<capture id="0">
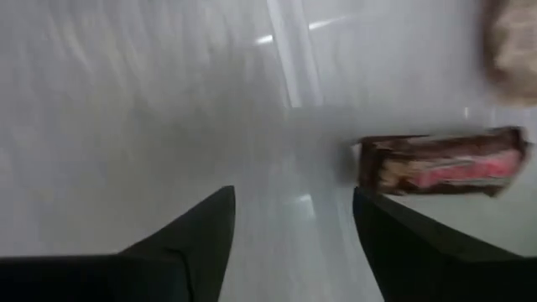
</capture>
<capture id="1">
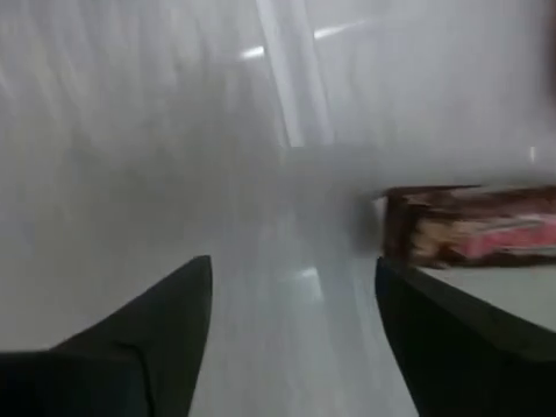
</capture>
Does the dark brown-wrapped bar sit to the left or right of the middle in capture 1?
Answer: right
